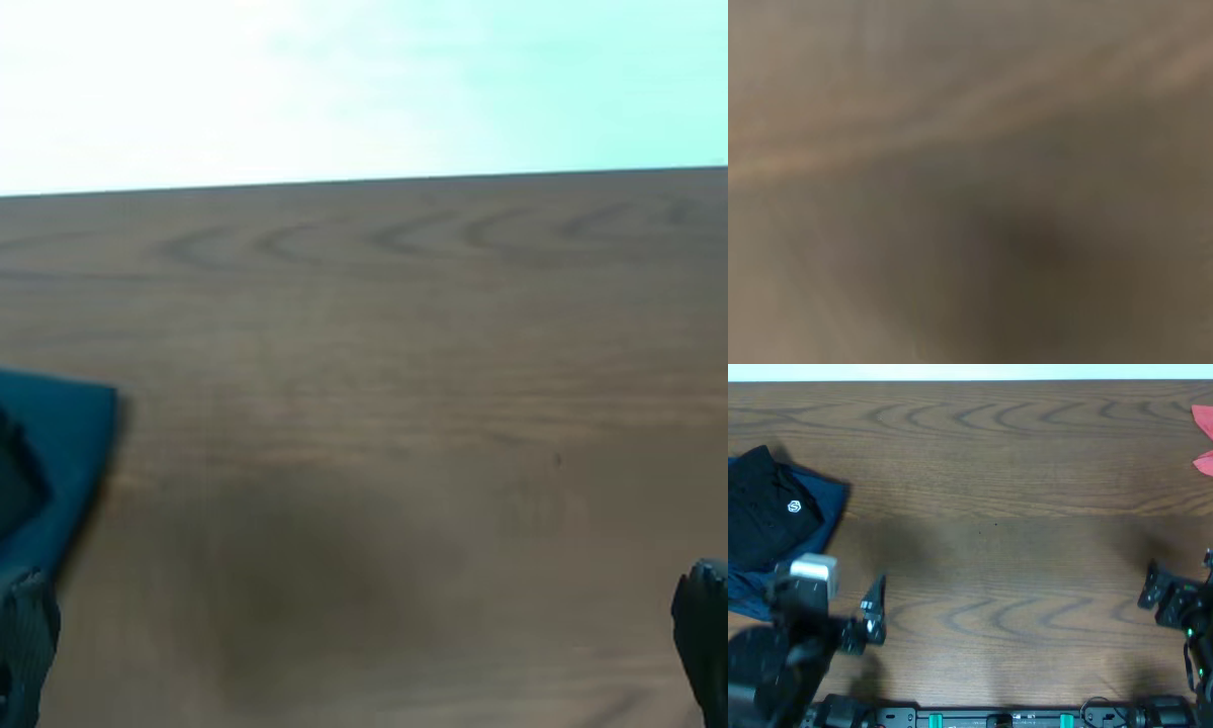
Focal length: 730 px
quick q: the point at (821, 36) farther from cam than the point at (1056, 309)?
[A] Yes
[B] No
A
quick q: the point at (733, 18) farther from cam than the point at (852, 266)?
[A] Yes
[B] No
A
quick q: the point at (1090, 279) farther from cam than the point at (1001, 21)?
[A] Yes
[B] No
B
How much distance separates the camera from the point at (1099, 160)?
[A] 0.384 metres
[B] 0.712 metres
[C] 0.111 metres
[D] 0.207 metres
A
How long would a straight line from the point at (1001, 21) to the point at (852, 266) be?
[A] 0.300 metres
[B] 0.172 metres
B
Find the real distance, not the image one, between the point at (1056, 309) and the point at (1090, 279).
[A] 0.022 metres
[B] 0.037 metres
A
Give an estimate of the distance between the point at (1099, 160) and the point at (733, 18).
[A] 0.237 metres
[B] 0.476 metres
A
